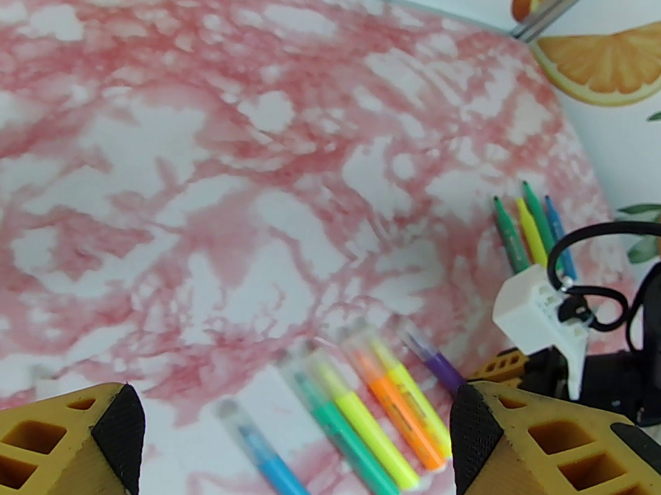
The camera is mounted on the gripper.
From the wrist cam's viewpoint, getting the tool on the blue pen at pixel column 280, row 477 means going down.
From the wrist cam's viewpoint, getting the tool on the green pen at pixel column 338, row 430 means going down.
Projected onto the approach axis, the distance from the fingertips to the blue pen at pixel column 280, row 477 comes to 2.7 inches.
The fingertips would come level with the yellow pen at pixel column 320, row 366 after a forward move of 5.5 inches.
Horizontally, the green pen at pixel column 338, row 430 is offset from the gripper to the right.
The lateral offset of the yellow pen at pixel column 320, row 366 from the gripper fingertips is 1.1 inches right.
